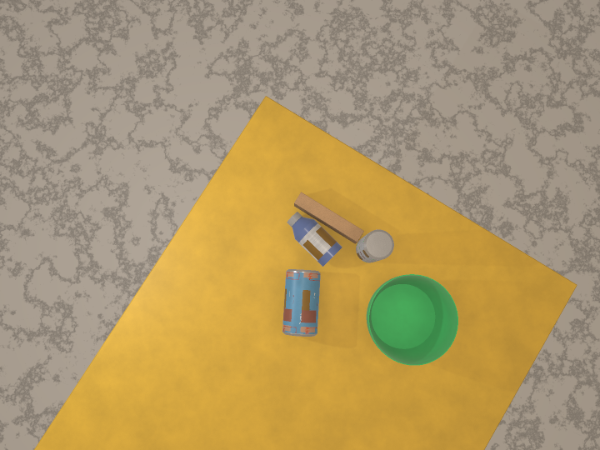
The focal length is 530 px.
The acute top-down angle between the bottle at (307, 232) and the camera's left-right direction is 45°.
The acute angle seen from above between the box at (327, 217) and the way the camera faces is 58°.
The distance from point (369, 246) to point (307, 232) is 5.4 inches.
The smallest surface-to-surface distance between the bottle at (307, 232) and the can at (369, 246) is 1.1 inches.
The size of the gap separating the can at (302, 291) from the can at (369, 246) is 3.2 inches.
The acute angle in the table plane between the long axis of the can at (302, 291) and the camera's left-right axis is 87°.
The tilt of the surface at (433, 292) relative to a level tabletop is 77°.
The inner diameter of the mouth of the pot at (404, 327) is 6.2 inches.
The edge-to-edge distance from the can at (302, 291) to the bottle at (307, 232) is 0.5 inches.
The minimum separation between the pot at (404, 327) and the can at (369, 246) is 1.5 inches.
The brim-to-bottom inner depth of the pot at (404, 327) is 3.6 inches.
